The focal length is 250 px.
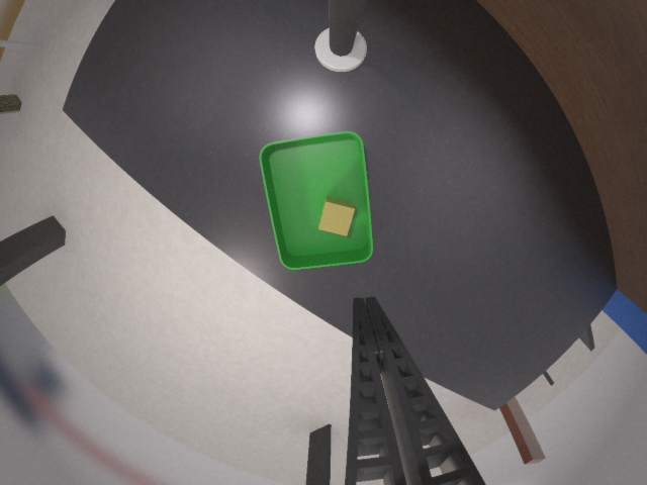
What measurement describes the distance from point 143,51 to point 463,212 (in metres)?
0.79

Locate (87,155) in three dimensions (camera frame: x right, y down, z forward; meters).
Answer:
(-1.607, -0.595, 1.114)

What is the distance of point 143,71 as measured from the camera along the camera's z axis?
363 millimetres

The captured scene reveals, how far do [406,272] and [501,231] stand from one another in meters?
0.25

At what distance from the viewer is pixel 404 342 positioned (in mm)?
597

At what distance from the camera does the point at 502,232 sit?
0.48 metres

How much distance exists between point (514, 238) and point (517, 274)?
0.11 meters

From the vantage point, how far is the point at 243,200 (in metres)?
0.47

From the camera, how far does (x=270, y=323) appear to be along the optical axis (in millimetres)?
1517

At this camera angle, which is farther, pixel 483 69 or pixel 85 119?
pixel 85 119

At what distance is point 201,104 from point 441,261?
0.59 m

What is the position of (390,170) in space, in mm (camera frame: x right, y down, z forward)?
(124, -133, 442)

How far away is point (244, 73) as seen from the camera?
1.244 feet

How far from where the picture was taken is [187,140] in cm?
42.8

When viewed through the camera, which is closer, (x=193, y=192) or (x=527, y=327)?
(x=193, y=192)

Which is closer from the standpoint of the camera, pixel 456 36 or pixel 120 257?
pixel 456 36

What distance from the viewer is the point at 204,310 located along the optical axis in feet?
4.95

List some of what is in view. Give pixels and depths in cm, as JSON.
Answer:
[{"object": "block", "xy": [337, 215], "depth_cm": 42.3}, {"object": "bin", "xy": [305, 192], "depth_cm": 46.1}]
